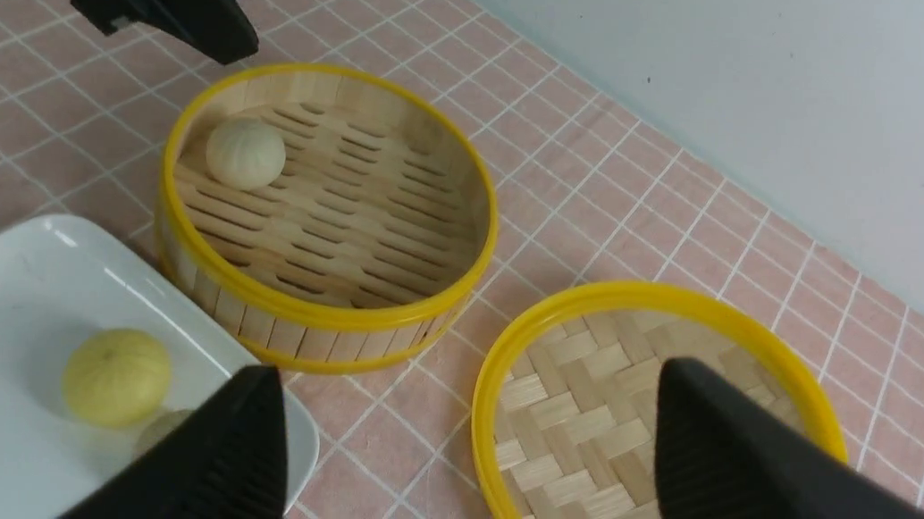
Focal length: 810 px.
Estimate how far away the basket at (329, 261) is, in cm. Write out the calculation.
True size ≈ 22.6 cm
Opposite edges: (193, 103), (452, 323)
Size in the image = sqrt((452 - 193)^2 + (323 - 103)^2) = 340 px
Distance = focal length * true size / size in the image = 810 * 22.6 / 340 = 53.8 cm
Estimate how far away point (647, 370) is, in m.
0.548
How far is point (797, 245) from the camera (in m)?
0.732
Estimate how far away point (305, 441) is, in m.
0.455
